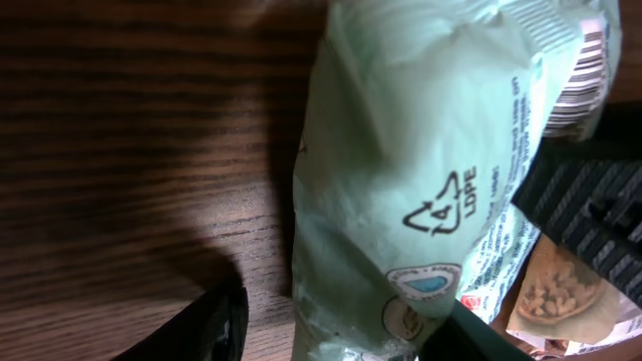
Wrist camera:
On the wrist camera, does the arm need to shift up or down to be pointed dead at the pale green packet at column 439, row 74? Up.
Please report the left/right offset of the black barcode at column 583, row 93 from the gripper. Right 6.3 cm.
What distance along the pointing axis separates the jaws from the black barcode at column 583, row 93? 0.8 cm.
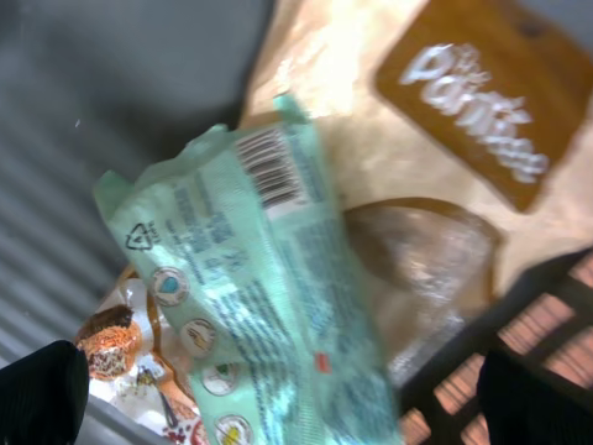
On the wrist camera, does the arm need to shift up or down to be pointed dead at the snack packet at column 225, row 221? Up.
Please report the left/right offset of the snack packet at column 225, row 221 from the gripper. Left 1.3 cm.
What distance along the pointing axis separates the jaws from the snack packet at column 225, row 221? 3.6 cm.
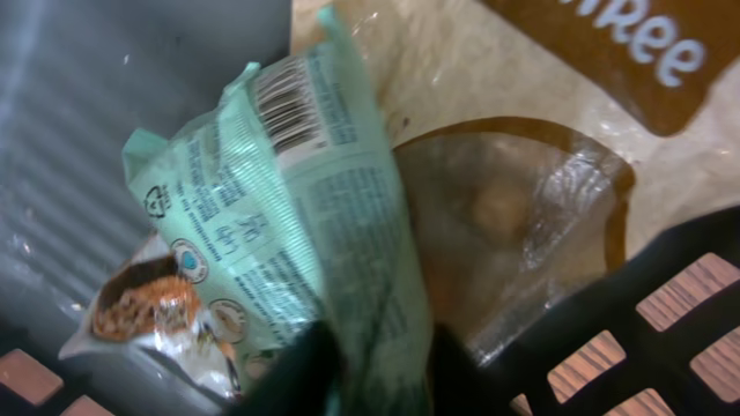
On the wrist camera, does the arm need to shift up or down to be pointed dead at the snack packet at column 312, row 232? Up.
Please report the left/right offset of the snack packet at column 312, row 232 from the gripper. Left 1.1 cm.
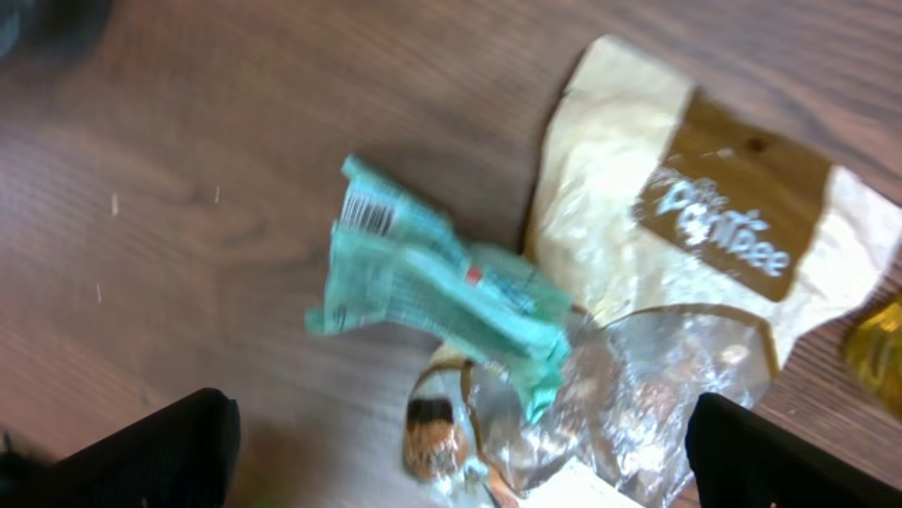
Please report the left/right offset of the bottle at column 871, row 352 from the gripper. Right 18.0 cm.
